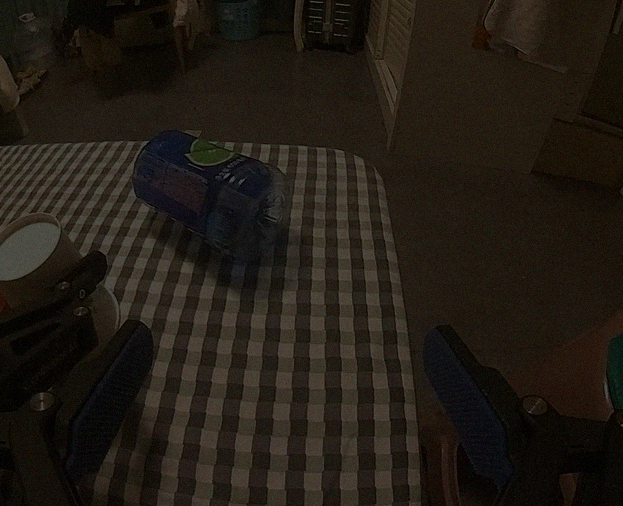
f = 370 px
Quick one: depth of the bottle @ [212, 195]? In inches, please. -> 8.9 inches
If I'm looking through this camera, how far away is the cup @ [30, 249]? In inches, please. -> 6.3 inches
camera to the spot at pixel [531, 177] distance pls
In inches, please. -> 50.7 inches
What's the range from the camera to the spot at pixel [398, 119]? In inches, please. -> 46.4 inches
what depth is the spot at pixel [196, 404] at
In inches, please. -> 7.6 inches
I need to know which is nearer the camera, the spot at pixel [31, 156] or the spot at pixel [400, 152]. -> The spot at pixel [31, 156]
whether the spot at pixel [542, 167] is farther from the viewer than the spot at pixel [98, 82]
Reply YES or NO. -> NO
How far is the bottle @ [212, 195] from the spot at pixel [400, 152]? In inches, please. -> 46.2 inches
